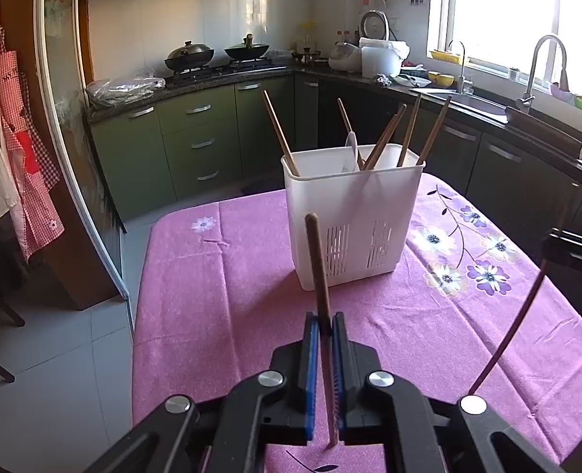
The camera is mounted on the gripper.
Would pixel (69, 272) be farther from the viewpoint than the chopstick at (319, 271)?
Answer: yes
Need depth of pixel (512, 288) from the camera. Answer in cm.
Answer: 33.1 centimeters
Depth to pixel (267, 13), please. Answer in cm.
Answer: 183.7 centimeters
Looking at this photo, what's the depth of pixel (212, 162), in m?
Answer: 1.805 meters
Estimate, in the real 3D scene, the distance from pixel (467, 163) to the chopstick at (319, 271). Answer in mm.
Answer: 1013 millimeters
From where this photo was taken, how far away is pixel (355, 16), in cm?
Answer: 162.3 centimeters
